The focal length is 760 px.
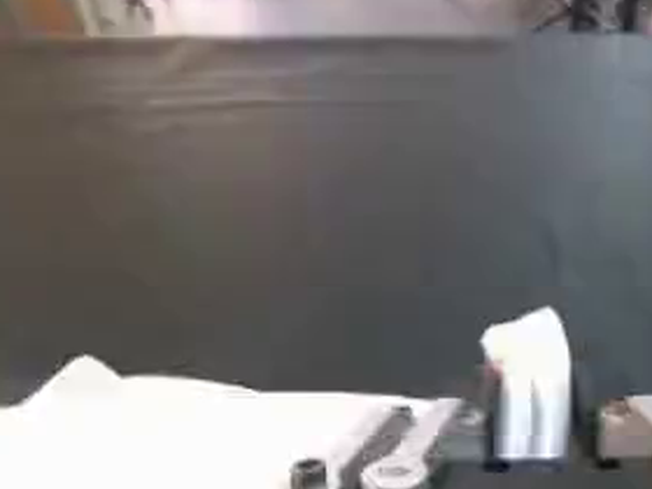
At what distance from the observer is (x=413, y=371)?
0.25 metres

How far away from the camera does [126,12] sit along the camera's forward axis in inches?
130.97

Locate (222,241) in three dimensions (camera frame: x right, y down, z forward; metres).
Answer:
(-0.041, -0.002, 0.334)

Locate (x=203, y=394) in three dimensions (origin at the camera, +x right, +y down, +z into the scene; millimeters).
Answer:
(-36, 46, 254)

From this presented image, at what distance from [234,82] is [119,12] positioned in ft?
10.10

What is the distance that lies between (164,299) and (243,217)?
56mm

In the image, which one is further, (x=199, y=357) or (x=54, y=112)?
(x=54, y=112)

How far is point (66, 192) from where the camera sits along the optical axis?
388 mm

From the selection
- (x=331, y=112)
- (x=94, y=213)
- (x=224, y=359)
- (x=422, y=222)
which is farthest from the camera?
(x=331, y=112)

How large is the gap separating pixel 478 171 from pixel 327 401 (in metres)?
0.15

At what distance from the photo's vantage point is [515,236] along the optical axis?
1.007 feet

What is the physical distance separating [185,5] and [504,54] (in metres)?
3.20

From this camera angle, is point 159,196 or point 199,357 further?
point 159,196

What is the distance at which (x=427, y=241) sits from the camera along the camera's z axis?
0.31 metres

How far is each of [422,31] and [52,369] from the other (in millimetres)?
2752

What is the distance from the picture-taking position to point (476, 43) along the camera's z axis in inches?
18.98

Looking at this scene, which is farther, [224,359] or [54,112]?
[54,112]

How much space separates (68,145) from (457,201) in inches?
8.46

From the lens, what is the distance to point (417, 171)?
1.181 ft

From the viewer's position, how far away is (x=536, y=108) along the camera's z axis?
398mm

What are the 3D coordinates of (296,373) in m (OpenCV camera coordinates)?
(-0.008, 0.042, 0.263)

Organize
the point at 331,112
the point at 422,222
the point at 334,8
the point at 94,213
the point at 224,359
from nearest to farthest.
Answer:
the point at 224,359 → the point at 422,222 → the point at 94,213 → the point at 331,112 → the point at 334,8

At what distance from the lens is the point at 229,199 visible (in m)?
0.36
